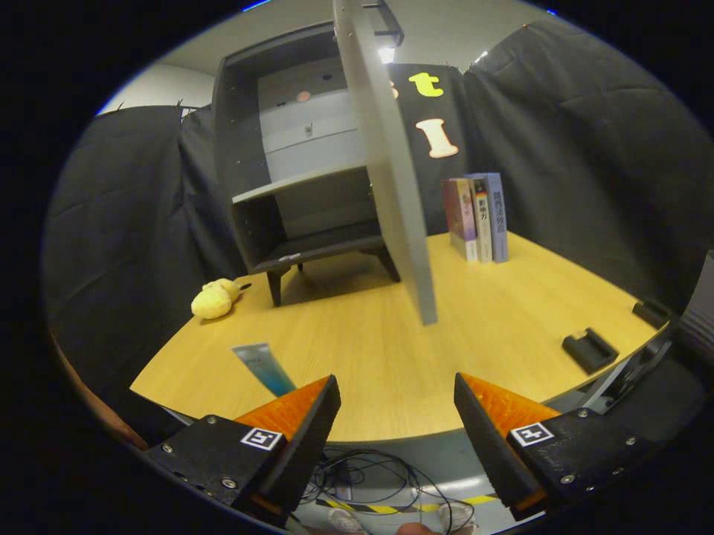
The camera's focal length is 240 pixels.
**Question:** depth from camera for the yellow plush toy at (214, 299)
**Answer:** About 62.2 centimetres.

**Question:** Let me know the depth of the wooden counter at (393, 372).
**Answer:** About 30.3 centimetres.

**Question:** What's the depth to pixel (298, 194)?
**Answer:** About 76.3 centimetres.

